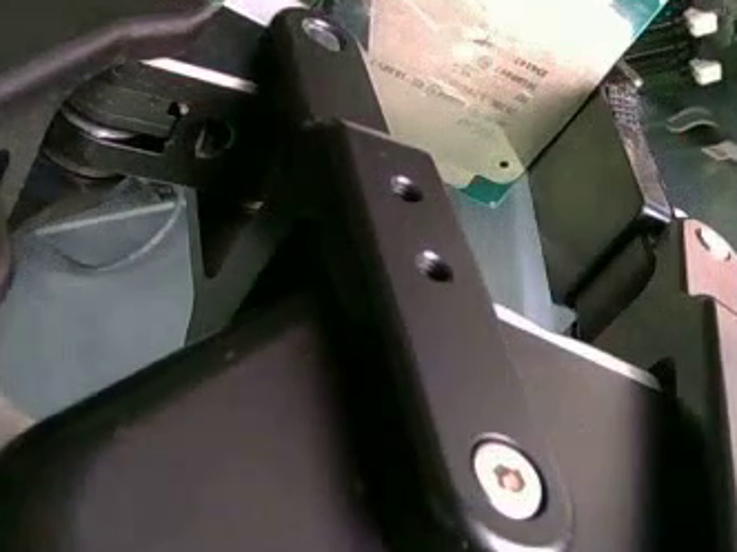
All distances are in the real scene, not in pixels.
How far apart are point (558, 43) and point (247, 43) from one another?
0.182 feet

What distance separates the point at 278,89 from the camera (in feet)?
0.344

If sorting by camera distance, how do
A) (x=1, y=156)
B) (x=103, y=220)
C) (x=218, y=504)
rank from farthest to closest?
(x=103, y=220), (x=1, y=156), (x=218, y=504)

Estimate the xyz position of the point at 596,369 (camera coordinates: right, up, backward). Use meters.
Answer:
(0.024, -0.010, -0.094)

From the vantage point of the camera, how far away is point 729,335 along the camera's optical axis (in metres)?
0.100

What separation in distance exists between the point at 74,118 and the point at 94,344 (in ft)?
0.744

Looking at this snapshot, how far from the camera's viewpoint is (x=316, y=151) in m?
0.093

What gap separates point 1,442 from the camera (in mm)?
67

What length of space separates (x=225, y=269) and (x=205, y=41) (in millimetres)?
29

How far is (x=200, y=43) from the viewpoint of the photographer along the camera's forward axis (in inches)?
4.28

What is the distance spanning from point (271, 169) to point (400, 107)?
55 mm

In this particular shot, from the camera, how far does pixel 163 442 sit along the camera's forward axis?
0.064 m

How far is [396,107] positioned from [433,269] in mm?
73

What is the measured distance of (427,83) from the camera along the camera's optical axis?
0.487 ft

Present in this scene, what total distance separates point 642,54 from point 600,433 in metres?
0.258

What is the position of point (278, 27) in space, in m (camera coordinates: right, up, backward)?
(-0.012, 0.032, -0.112)

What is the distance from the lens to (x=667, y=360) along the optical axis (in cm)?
10.4

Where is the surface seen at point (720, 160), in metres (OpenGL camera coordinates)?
(0.120, 0.039, -0.292)

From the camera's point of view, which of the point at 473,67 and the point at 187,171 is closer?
the point at 187,171

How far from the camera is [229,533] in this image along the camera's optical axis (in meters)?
0.061

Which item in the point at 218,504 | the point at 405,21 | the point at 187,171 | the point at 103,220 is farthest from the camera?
the point at 103,220

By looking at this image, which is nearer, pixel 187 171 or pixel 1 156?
pixel 1 156

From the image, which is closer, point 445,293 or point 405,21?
point 445,293
